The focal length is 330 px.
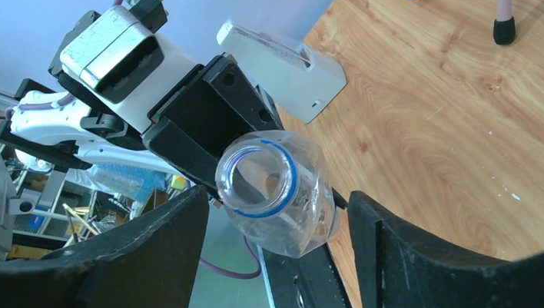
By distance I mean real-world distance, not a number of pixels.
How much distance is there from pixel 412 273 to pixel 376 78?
449 millimetres

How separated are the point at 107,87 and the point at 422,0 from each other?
447 mm

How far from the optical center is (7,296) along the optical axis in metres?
0.05

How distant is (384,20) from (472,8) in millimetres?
144

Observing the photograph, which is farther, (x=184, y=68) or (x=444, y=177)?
(x=444, y=177)

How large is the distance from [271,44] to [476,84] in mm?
280

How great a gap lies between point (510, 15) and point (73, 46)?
1.234 ft

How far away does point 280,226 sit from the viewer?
13.5 centimetres

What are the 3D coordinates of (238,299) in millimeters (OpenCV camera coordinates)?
(-55, 244, 553)

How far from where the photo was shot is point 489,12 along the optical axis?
0.36m

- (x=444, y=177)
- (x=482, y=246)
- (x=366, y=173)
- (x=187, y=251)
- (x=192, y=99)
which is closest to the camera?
(x=187, y=251)

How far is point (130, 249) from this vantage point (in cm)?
8.3

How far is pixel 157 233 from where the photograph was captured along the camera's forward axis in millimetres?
97

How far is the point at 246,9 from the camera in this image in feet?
2.18

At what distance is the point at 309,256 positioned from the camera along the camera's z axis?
17.99 inches

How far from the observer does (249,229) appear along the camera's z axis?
0.14 meters

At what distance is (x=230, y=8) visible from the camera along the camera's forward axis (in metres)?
0.66

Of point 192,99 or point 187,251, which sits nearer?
point 187,251

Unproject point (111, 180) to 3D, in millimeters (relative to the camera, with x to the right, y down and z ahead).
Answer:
(-485, 79, 1021)

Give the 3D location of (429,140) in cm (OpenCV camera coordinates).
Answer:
(18.2, -1.5, 36.9)

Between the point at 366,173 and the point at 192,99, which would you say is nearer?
the point at 192,99

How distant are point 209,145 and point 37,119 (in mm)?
311

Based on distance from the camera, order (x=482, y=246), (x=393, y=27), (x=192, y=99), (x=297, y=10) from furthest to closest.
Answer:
(x=297, y=10), (x=393, y=27), (x=482, y=246), (x=192, y=99)
